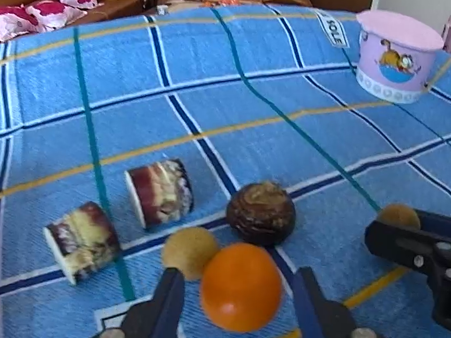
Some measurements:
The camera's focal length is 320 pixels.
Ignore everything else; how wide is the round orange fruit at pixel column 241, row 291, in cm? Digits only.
3.4

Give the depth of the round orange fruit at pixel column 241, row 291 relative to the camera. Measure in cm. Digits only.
11.9

